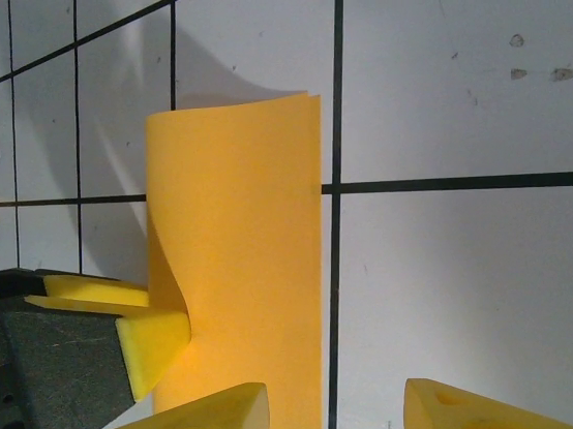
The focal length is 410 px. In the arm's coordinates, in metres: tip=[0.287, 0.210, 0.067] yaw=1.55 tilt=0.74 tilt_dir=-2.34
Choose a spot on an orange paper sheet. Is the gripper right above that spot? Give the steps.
Orange paper sheet: pixel (235, 193)
Going straight down, the gripper lands at: (425, 353)
Gap right in the picture ≈ -0.085 m
Gap up in the picture ≈ 0.063 m
Picture right, in the arm's axes = (cos(yaw), sin(yaw)) = (cos(1.55), sin(1.55)) = (0.021, 1.000)
Picture up, in the arm's axes = (-sin(yaw), cos(yaw)) = (-1.000, 0.021)
Move = gap right × picture right + gap up × picture up = -0.085 × (0.021, 1.000) + 0.063 × (-1.000, 0.021) = (-0.065, -0.084) m
Target = tip + move = (0.287, 0.210) + (-0.065, -0.084) = (0.222, 0.126) m
Length of the move = √((-0.065)² + (-0.084)²) = 0.106 m
Lined up (within 0.02 m)? 0.106 ≥ 0.02, so no
